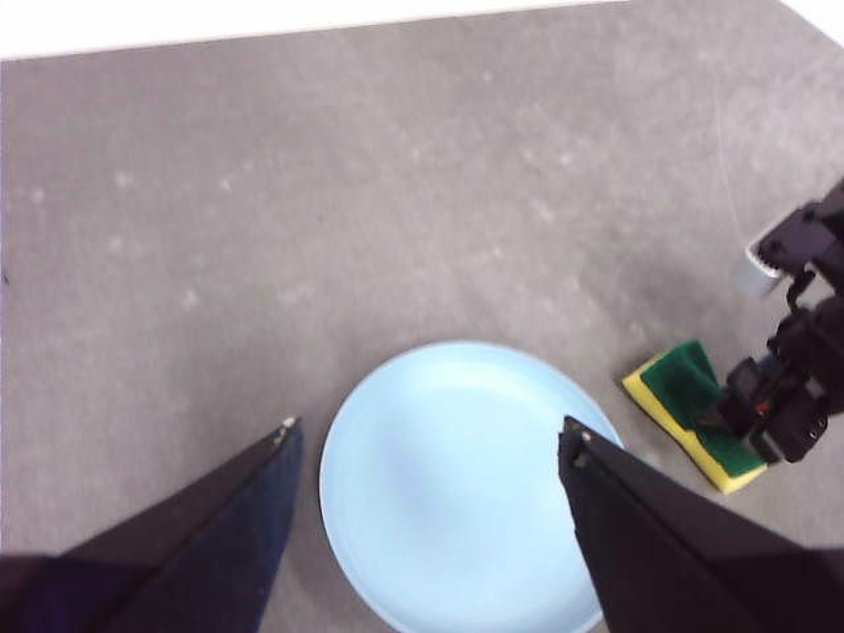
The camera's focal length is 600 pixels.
Give the distance from the end effector fingertips to the light-blue plate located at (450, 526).
Answer:
0.269 meters
Teleop check — nudging the hand 0.4 meters forward, would it still be short of the sponge?
Answer:
no
